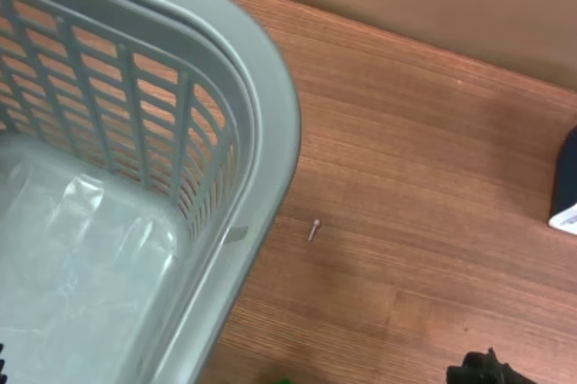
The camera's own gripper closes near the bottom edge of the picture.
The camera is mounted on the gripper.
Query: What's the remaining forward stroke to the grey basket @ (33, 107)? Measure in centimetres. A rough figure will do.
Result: That'd be 29 centimetres.
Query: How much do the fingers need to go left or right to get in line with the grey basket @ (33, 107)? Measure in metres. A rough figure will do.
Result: About 0.15 metres to the left, I think.
